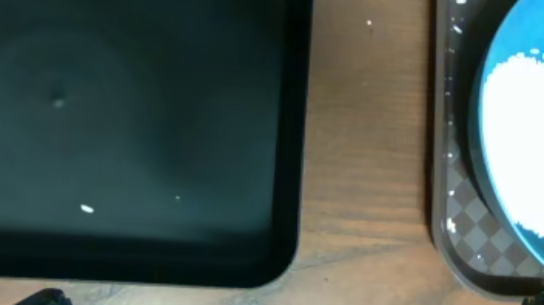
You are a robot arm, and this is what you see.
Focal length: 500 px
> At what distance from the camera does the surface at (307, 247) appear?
That's 28.8 cm.
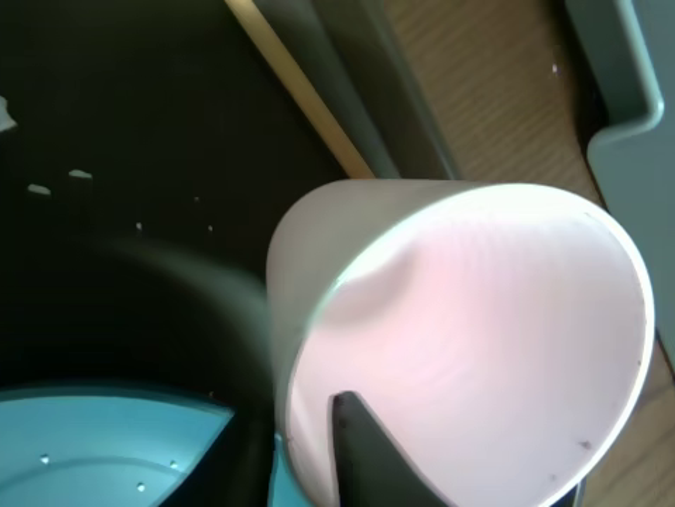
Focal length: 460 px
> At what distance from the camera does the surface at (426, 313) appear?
That's 13.9 cm.
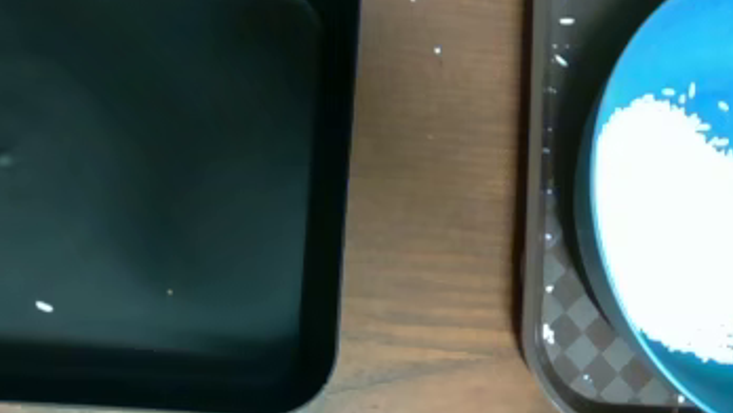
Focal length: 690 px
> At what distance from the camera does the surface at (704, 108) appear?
That's 32.8 cm.
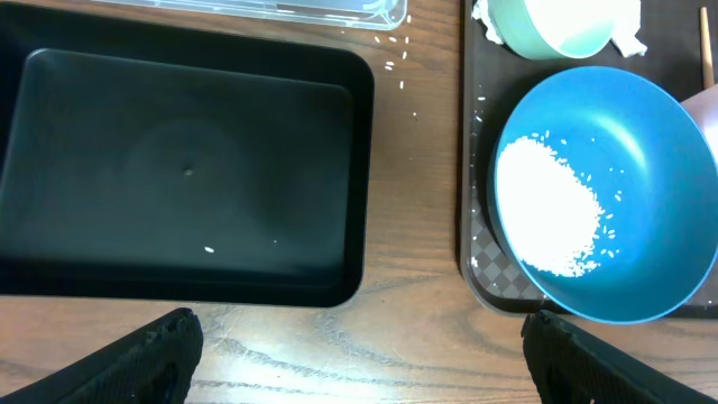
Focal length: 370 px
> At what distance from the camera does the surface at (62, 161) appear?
That's 25.8 cm.
